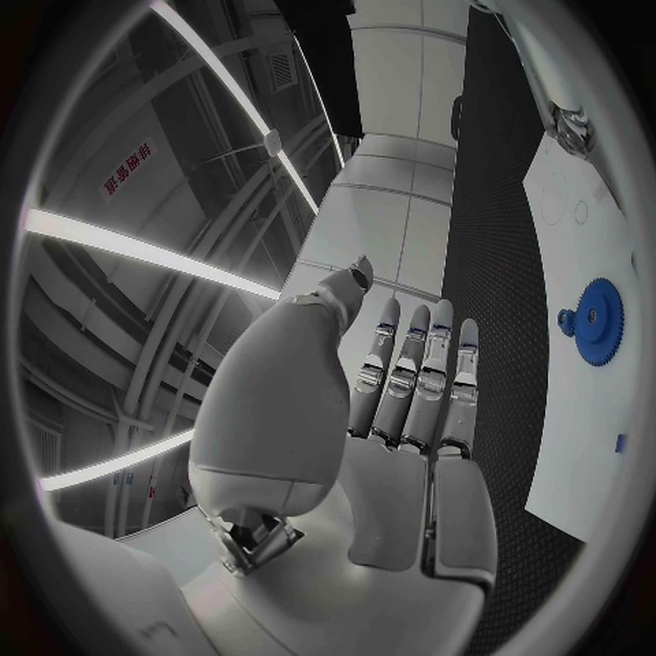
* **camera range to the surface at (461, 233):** 0.46 m
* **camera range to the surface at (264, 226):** 2.47 m
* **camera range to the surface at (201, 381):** 2.35 m
